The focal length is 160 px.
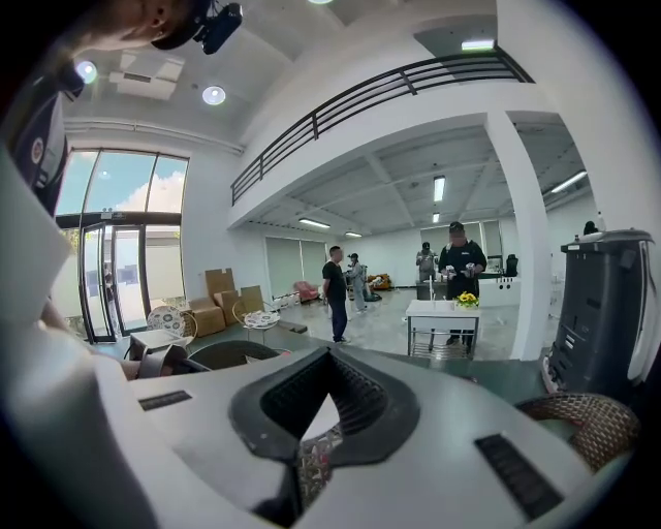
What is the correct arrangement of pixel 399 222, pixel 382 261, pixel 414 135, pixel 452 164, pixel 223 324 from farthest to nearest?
pixel 382 261 > pixel 399 222 > pixel 223 324 > pixel 452 164 > pixel 414 135

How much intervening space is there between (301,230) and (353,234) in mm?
1835

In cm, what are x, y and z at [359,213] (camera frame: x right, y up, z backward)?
(74.8, 150.6, -392.8)

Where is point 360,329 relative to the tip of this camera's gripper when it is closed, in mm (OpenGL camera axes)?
(535, -1002, -2572)

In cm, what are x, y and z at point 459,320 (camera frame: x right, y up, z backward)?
(105.5, -41.6, -104.5)

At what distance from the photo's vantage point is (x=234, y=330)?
7.963 ft

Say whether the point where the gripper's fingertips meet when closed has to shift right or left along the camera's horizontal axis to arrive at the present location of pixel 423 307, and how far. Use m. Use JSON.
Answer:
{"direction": "right", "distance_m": 0.902}

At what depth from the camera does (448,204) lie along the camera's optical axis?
10.678 feet

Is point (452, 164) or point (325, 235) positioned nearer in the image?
point (452, 164)

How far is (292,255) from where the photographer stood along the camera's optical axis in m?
5.024

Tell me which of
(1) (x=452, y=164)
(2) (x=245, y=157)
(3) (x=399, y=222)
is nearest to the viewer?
(1) (x=452, y=164)

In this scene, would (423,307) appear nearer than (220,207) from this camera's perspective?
Yes

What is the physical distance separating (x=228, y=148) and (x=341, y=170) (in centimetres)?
341.8

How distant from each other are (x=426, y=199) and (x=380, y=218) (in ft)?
4.763

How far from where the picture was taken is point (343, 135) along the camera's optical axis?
4.631 ft

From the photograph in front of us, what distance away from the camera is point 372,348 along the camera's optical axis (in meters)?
1.987

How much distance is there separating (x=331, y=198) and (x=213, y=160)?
3.250 metres

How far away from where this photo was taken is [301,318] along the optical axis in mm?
3597

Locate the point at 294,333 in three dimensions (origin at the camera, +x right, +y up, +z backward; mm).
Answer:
(-530, -907, -2130)

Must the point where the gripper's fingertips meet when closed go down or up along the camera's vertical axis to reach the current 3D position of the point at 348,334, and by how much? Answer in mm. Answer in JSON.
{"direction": "down", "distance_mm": 1034}

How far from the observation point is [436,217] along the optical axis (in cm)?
372.8

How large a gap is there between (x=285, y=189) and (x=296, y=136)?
0.992 metres

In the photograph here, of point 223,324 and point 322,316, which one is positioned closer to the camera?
point 223,324

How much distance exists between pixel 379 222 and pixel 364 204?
1.589 m

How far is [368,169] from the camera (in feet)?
6.941

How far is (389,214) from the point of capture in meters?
4.060

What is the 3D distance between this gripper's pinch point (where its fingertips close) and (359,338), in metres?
2.493
